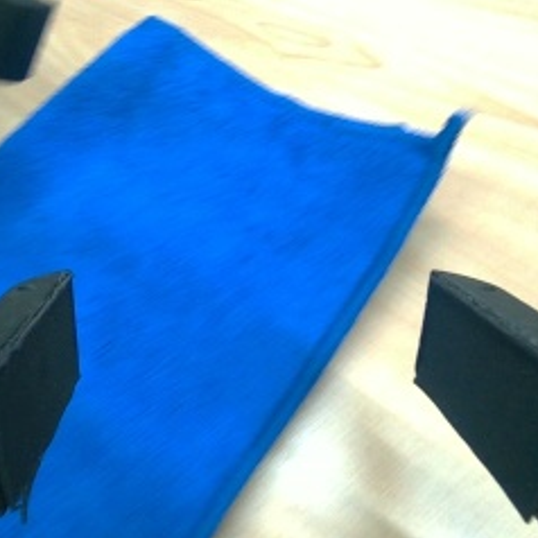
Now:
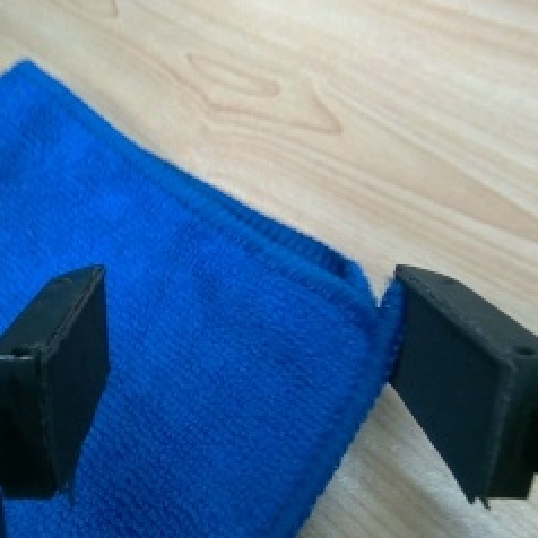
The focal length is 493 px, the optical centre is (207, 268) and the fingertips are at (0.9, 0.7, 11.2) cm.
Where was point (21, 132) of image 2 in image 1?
[152, 61]
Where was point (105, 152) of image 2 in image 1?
[213, 74]
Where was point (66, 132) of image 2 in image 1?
[185, 61]
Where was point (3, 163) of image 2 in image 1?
[139, 82]
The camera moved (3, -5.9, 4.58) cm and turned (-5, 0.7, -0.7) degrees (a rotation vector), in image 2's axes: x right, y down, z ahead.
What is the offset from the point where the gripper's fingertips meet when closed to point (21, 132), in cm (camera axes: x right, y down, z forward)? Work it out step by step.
Match in image 1: (152, 61)
Lens distortion: small
Without the rotation = (152, 61) rotated by (5, -0.7, 0.7) degrees = (146, 7)
Disparity in x = 146 - 21 = 125 px
Pixels from centre = 146 - 207 = -61 px
Depth = (focal length * move right - pixels from centre * move ahead) / disparity = (493 * 3 - (-61) * 4.58) / 125 = (1479 - (-279.38)) / 125 = 1758.38 / 125 = 14.1 cm
Right of the camera = (x - centre x) * depth / focal length = (21 - 207) * 14.1 / 493 = -5.3 cm
Down from the camera = (y - centre y) * depth / focal length = (132 - 268) * 14.1 / 493 = -3.9 cm
Offset = (right, down, depth) - fingertips = (-5.3, -3.9, 14.1) - (0.9, 0.7, 11.2) = (-6.2, -4.6, 2.9) cm
Between the fingers? no
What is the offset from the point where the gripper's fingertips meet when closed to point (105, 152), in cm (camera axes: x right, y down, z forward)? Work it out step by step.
Match in image 1: (213, 74)
Lens distortion: small
Without the rotation = (213, 74) rotated by (5, -0.7, 0.7) degrees = (210, 22)
Disparity in y = 22 - 152 = -130 px
Pixels from centre = 22 - 268 = -246 px
Depth = (focal length * move down - pixels from centre * move ahead) / disparity = (493 * (-5.9) - (-246) * 4.58) / (-130) = (-2908.7 - (-1126.68)) / (-130) = -1782.02 / (-130) = 13.7 cm
Right of the camera = (x - centre x) * depth / focal length = (105 - 207) * 13.7 / 493 = -2.8 cm
Down from the camera = (y - centre y) * depth / focal length = (152 - 268) * 13.7 / 493 = -3.2 cm
Offset = (right, down, depth) - fingertips = (-2.8, -3.2, 13.7) - (0.9, 0.7, 11.2) = (-3.7, -3.9, 2.5) cm
Between the fingers? no
